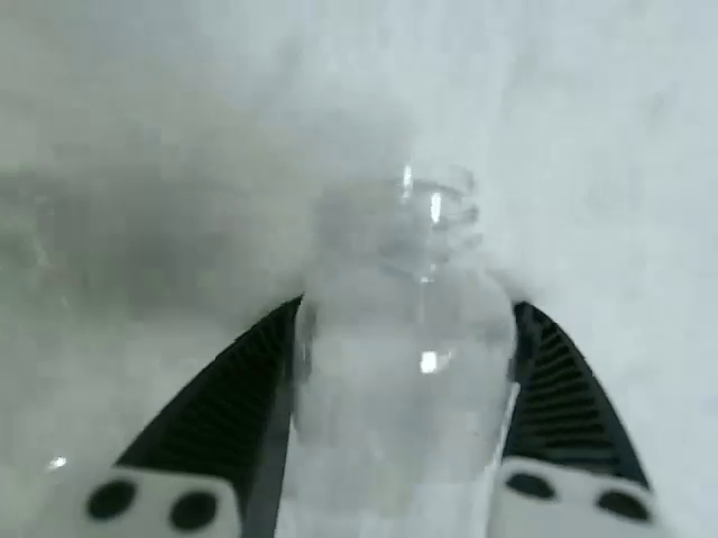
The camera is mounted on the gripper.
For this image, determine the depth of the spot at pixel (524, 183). Maybe 0.105 m.
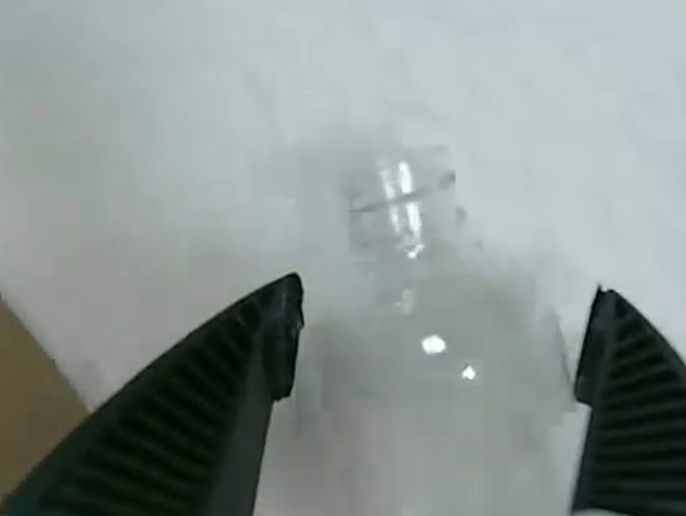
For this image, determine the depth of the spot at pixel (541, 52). Maybe 0.133 m.
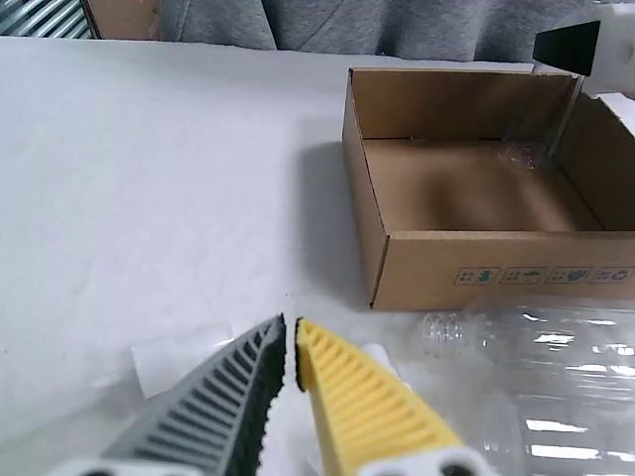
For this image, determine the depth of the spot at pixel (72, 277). Maybe 0.304 m.
